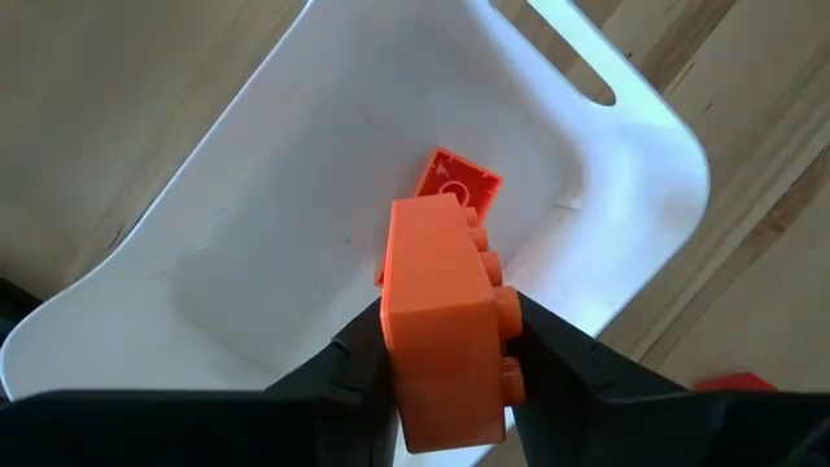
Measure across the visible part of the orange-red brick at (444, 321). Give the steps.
Actual size ≈ 2.7 cm
Edges: (383, 329), (520, 312)
Size in the image = √((520 − 383)² + (329 − 312)²) = 138 px
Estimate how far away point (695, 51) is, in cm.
19.9
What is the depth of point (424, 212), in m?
0.12
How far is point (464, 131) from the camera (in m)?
0.20
